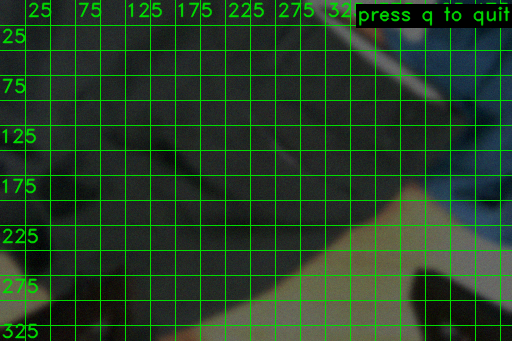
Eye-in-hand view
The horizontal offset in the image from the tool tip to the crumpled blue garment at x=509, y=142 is 154 mm to the right.
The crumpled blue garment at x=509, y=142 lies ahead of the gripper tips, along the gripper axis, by 122 mm.
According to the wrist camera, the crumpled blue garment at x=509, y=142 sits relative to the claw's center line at 3 mm up.
